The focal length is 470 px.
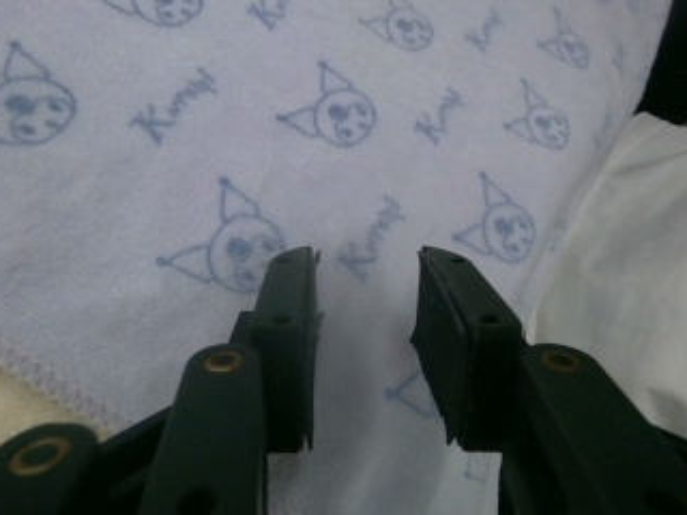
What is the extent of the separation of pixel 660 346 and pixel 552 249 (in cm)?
5.3

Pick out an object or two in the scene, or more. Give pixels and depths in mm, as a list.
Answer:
- towel (189, 129): 109 mm

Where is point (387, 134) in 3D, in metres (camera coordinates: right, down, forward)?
(0.014, -0.040, 0.152)

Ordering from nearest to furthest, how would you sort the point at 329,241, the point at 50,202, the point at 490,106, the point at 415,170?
the point at 50,202
the point at 329,241
the point at 415,170
the point at 490,106

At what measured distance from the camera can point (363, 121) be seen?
0.145m

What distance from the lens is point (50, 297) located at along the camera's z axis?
8.5 centimetres

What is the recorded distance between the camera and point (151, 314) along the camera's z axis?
0.092 m

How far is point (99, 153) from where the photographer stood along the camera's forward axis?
0.096 m

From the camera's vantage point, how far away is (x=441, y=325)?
0.085 metres

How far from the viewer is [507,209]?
17.0cm

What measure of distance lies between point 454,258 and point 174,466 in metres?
0.067

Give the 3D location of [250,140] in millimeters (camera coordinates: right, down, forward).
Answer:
(-24, -30, 120)

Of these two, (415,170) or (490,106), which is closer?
(415,170)

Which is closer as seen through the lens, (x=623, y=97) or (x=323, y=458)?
(x=323, y=458)

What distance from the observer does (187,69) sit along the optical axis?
12.7 centimetres

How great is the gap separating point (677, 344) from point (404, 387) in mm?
135

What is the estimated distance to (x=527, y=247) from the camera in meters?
0.171

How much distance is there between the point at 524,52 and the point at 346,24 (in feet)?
0.293
